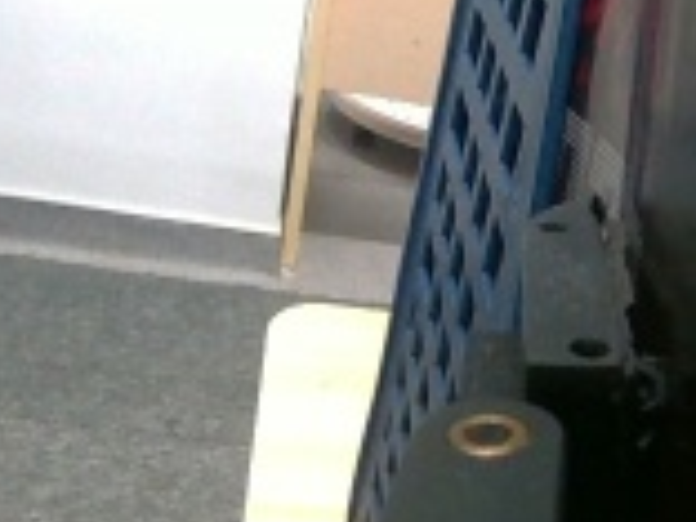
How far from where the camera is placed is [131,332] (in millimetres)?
1487

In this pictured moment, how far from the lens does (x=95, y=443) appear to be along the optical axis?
1.278 meters

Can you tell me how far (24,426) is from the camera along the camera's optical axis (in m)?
1.292

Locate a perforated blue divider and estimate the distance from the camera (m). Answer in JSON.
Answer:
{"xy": [506, 118], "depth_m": 0.171}

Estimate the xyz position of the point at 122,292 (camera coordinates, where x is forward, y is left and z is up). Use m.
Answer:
(1.572, 0.331, -0.046)

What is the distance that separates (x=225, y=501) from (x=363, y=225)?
2.480 ft

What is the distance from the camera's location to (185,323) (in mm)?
1518

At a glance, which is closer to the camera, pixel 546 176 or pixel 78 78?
pixel 546 176

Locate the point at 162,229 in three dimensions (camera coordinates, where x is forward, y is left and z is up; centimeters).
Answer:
(164.1, 28.6, 5.2)

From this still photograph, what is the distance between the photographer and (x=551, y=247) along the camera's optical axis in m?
0.109

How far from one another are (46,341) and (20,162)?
1.039 ft

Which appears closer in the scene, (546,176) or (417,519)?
(417,519)

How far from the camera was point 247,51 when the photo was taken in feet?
4.924

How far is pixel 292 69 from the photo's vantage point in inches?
59.70

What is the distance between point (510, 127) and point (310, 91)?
1381 millimetres

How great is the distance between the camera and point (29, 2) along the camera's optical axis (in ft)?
4.828

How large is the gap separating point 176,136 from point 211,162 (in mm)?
68
